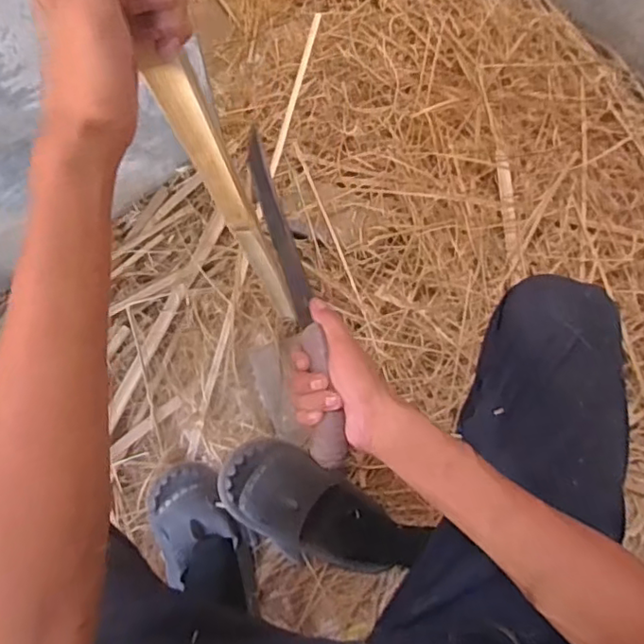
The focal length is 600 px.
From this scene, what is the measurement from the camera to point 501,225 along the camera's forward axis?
3.315ft

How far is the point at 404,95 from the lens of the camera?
42.83 inches

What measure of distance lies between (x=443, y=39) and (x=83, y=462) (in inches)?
41.72

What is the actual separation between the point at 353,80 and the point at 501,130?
0.291 m

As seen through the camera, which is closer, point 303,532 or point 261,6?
point 303,532

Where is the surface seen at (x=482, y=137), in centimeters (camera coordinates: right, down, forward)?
(28.5, -33.1, 106.9)

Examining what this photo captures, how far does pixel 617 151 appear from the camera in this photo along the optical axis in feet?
3.541

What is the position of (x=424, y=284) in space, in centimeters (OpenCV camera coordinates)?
(16.3, -6.3, 97.7)

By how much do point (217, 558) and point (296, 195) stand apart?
1.943ft

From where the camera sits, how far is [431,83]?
1.083 meters

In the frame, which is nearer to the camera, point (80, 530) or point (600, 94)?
point (80, 530)

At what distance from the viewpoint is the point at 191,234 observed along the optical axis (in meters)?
1.030

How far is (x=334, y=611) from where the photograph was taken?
2.944 feet

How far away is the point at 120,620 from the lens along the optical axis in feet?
1.705

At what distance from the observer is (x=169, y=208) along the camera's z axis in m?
1.036

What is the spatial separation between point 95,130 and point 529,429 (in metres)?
0.445

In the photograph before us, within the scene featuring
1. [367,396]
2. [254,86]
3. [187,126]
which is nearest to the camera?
[187,126]

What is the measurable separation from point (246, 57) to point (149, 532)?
928 millimetres

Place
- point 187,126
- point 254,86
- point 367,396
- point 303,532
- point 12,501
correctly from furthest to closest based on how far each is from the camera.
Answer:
point 254,86, point 303,532, point 367,396, point 187,126, point 12,501

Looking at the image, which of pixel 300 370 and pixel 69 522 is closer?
pixel 69 522

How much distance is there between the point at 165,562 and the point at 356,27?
1.029 meters

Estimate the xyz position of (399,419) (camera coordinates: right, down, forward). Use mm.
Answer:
(64, 81, 516)

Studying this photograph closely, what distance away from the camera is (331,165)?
1068mm
